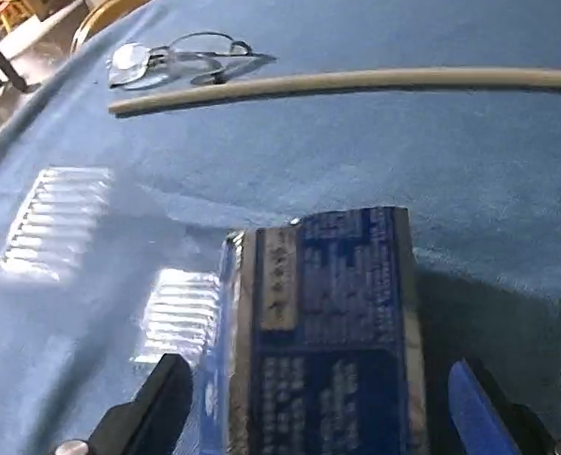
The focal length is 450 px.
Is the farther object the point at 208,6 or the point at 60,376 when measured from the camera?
the point at 208,6

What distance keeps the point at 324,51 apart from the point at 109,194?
0.478 feet

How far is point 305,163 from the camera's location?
0.666 feet

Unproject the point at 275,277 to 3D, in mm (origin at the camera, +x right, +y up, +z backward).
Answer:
(-1, -13, -121)

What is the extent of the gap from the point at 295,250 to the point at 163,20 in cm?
30.9

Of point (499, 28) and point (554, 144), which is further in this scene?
point (499, 28)

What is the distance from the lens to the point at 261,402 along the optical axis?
10.5cm

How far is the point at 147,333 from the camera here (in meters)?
0.181

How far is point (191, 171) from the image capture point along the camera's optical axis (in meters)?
0.226

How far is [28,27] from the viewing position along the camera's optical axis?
9.057 feet

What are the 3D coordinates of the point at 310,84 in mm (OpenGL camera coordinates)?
(15, 76, -230)

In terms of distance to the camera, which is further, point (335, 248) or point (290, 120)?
point (290, 120)

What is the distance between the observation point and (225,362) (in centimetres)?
11.2

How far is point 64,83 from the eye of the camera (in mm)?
350

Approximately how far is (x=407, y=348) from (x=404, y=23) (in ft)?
0.680

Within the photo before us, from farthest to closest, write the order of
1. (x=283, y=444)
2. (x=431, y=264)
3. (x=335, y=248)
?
(x=431, y=264)
(x=335, y=248)
(x=283, y=444)

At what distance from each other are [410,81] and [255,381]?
0.543 feet

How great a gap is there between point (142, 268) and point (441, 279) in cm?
13.0

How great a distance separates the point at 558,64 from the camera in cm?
18.8

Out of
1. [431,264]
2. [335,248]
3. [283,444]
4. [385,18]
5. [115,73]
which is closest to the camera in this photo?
[283,444]

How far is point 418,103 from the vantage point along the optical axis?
0.201m

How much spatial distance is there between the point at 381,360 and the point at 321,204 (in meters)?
0.092

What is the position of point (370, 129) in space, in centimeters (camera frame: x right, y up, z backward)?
(4.1, 4.5, -20.1)
